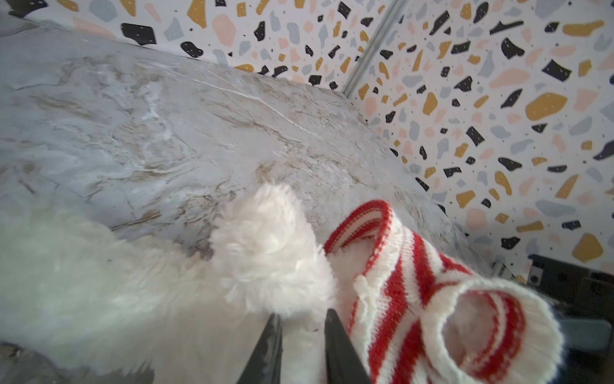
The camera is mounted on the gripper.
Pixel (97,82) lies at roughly 12.9 inches from the camera.
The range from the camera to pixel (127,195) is 10.0 inches.
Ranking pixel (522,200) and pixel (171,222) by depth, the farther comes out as pixel (522,200).
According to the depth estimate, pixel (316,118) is 23.4 inches from the camera.
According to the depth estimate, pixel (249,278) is 3.4 inches from the camera.
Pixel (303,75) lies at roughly 28.1 inches from the camera.
